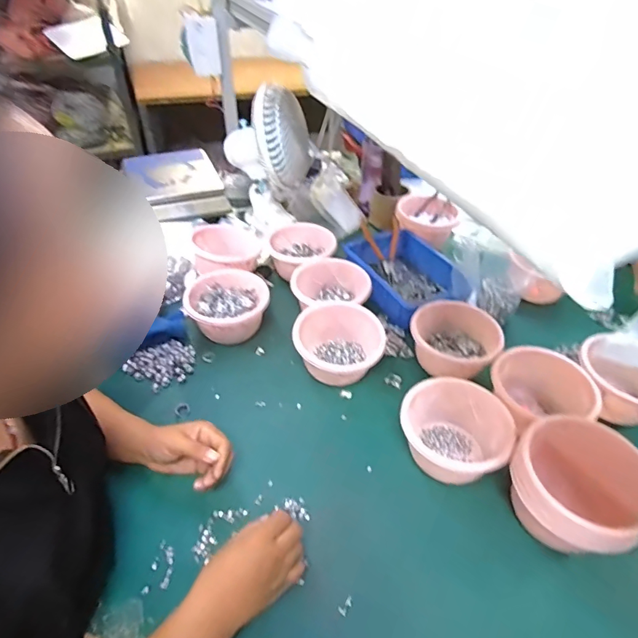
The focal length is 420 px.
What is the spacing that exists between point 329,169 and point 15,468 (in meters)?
1.063

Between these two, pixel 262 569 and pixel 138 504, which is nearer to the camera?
pixel 262 569

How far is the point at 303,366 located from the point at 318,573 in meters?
0.332

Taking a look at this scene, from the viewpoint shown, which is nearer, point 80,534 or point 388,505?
point 80,534

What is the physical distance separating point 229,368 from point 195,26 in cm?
84.9

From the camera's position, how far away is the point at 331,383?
0.718 m

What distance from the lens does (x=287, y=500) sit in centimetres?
57.5

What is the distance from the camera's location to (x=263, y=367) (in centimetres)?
75.3

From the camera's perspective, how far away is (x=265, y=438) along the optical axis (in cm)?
64.2

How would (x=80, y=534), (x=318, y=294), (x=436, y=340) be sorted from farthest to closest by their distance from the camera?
(x=318, y=294) → (x=436, y=340) → (x=80, y=534)

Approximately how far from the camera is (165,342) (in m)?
0.764

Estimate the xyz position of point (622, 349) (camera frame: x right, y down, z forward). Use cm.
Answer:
(16.2, 1.6, 22.3)

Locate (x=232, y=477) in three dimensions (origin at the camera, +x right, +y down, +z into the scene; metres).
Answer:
(-0.122, 0.225, 0.596)

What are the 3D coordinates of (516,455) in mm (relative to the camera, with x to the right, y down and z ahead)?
(247, 171, 525)

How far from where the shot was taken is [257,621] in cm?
46.6

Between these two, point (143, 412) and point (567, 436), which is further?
point (143, 412)

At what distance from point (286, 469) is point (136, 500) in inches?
8.00

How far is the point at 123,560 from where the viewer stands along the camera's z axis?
20.10 inches

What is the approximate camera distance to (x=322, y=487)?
0.593 m

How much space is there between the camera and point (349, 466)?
0.617 m

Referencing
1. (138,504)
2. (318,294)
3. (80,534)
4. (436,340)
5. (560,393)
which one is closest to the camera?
(80,534)

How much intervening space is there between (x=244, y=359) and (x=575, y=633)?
58.5 cm

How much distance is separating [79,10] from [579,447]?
94.58 inches
